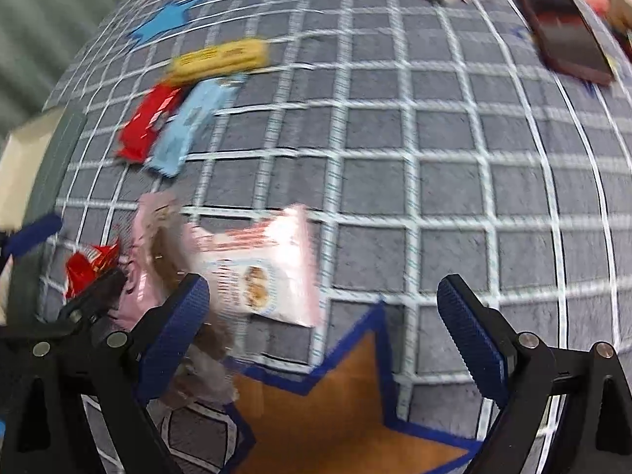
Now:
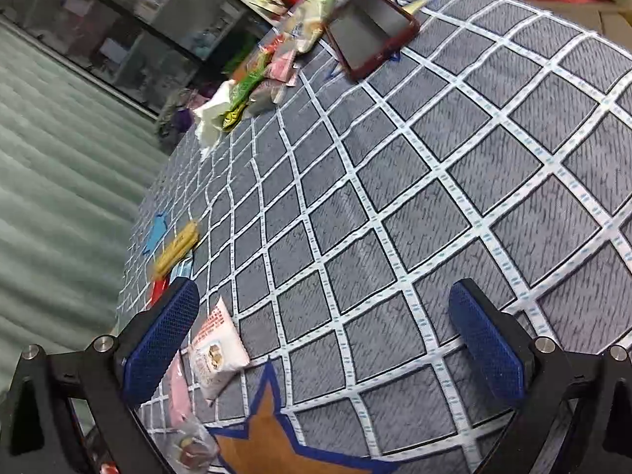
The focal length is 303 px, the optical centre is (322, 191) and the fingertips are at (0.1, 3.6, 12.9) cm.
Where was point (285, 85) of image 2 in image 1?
out of view
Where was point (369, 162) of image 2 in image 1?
[564, 169]
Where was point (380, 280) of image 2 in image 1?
[545, 280]
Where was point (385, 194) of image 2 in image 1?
[569, 207]
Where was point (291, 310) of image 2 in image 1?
[439, 257]
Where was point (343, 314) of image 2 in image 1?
[502, 294]
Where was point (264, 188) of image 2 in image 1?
[411, 77]
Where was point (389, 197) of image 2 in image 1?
[571, 212]
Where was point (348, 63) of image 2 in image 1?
[544, 44]
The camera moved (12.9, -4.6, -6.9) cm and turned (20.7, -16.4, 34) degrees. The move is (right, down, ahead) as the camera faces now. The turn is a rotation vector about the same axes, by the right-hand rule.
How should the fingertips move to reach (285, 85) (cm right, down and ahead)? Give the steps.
Same point in image 1: out of view, so can't triangulate
Depth by eye ≈ 32.2 cm
Right of the camera ≈ -4.1 cm
Down from the camera ≈ -11.9 cm
Offset = (right, down, depth) - fingertips = (-4.1, -11.9, 32.2) - (0.1, 3.6, 12.9) = (-4.2, -15.5, 19.3) cm
Between the fingers? no
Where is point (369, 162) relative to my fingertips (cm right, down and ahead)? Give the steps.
Same point in image 1: (564, 169)
Lens distortion: too large to triangulate
Depth by eye ≈ 18.0 cm
Right of the camera = (x - centre x) · depth / focal length = (369 - 322) · 18.0 / 303 = 2.8 cm
Down from the camera = (y - centre y) · depth / focal length = (162 - 191) · 18.0 / 303 = -1.7 cm
Offset = (right, down, depth) - fingertips = (2.8, -1.7, 18.0) - (0.1, 3.6, 12.9) = (2.7, -5.3, 5.1) cm
Between the fingers? no
